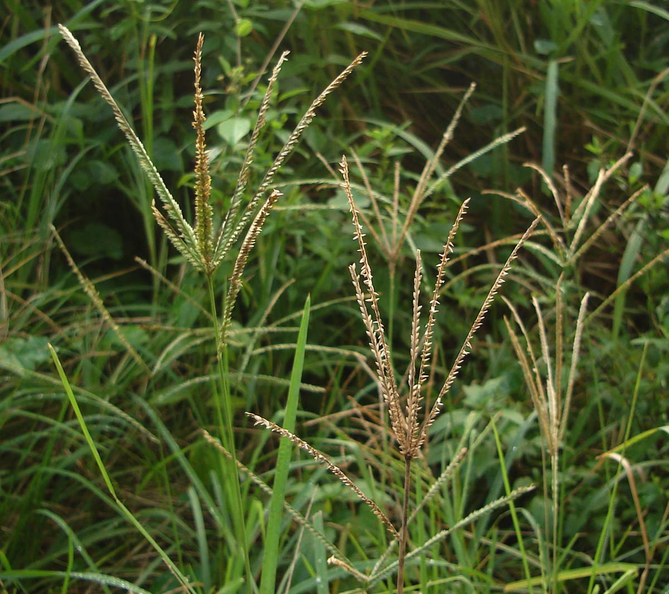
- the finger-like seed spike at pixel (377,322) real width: 0.4 cm
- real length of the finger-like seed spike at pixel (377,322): 10.0 cm
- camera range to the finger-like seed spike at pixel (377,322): 39.1 cm
